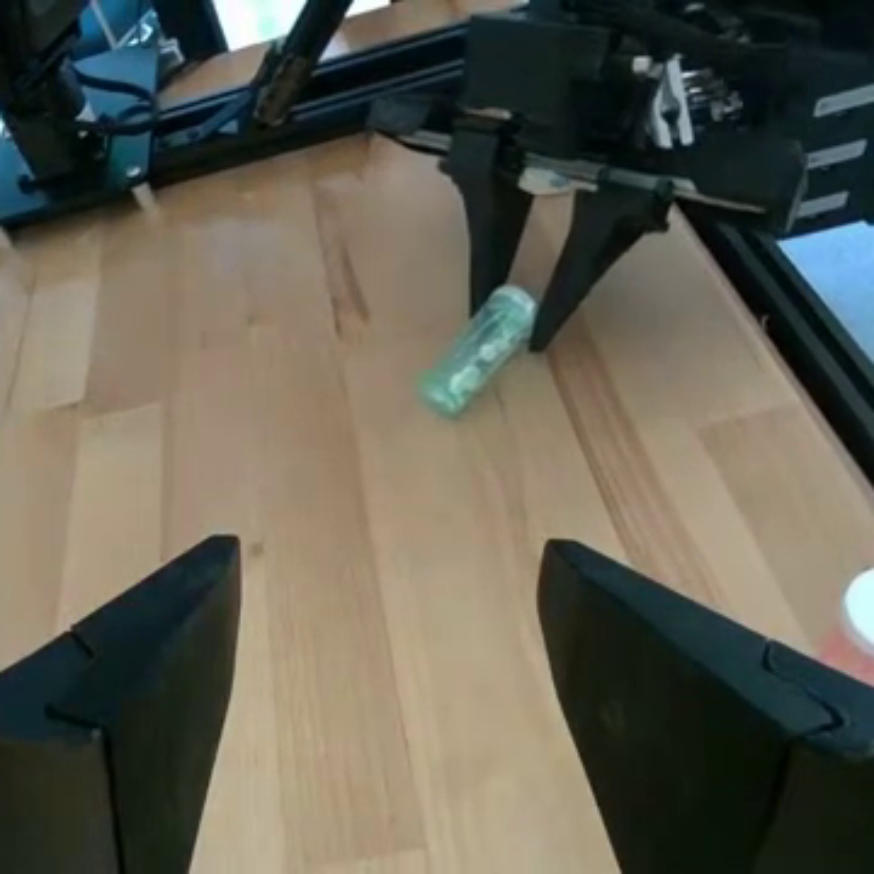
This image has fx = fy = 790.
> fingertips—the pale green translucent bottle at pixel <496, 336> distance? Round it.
approx 10 in
